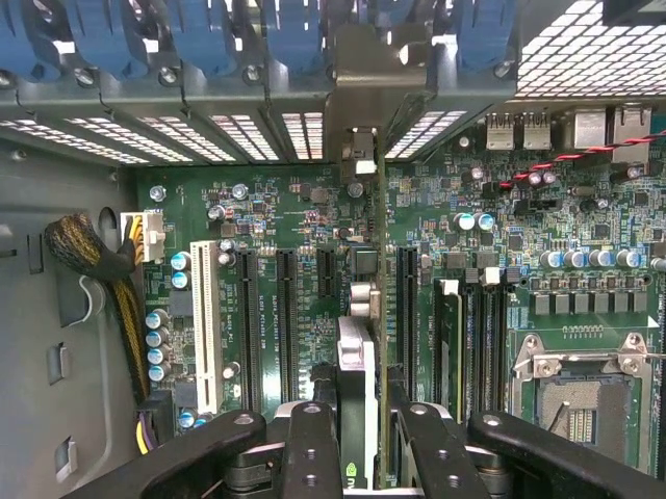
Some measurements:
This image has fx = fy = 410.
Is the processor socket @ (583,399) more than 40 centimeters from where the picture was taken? Nope.
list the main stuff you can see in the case Green motherboard, upright card, expansion slots, CPU socket, capacitors, cables, black gripper
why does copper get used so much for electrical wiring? It conducts electricity very well and bends easily without breaking.
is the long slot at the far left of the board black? No, it's white
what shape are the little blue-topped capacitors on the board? Cylindrical
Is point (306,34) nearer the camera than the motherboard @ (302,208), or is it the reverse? point (306,34)
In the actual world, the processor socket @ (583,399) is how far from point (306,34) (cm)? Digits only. 22.9
